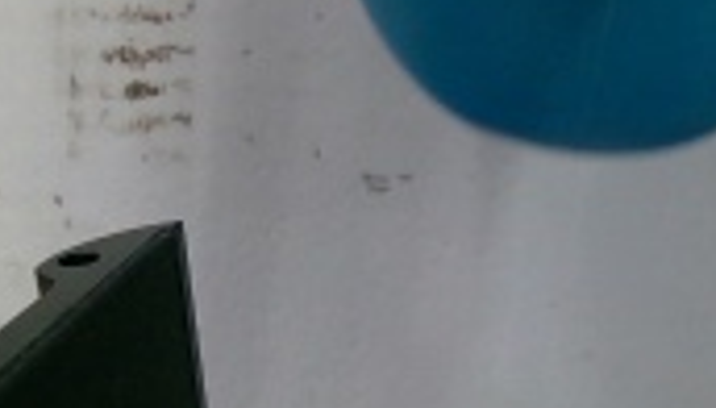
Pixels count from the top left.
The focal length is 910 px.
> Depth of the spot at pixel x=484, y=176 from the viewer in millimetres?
297 millimeters.
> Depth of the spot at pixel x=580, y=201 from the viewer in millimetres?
293 millimeters.
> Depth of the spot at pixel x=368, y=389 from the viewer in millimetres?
305 millimeters.
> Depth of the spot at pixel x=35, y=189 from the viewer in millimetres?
315 millimeters.
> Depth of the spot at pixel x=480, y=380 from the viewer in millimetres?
300 millimeters.
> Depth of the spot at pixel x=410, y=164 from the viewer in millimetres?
300 millimeters.
